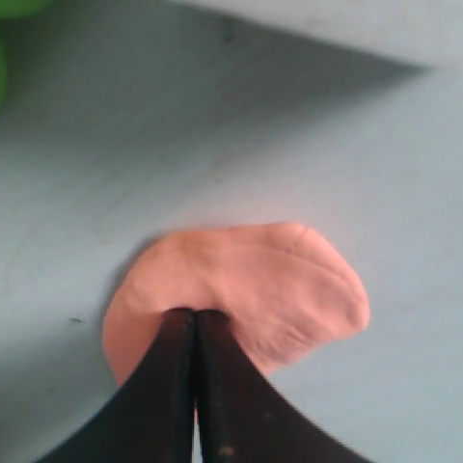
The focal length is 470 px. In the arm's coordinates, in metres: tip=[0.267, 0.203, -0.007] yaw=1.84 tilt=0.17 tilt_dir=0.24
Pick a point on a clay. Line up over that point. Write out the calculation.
Clay: pixel (291, 298)
Spot straight below the gripper: (196, 316)
Error right in the picture ~ 0.021 m
Error up in the picture ~ 0.017 m
Picture right, in the arm's axes = (cos(yaw), sin(yaw)) = (cos(1.84), sin(1.84)) = (-0.266, 0.964)
Picture up, in the arm's axes = (-sin(yaw), cos(yaw)) = (-0.964, -0.266)
Move = error right * picture right + error up * picture up = 0.021 * (-0.266, 0.964) + 0.017 * (-0.964, -0.266) = (-0.022, 0.016) m
Goal = tip + move = (0.267, 0.203) + (-0.022, 0.016) = (0.245, 0.219) m
Length of the move = sqrt((-0.022)**2 + 0.016**2) = 0.027 m
Lined up already (within 0.02 m)? 0.027 >= 0.02, so no
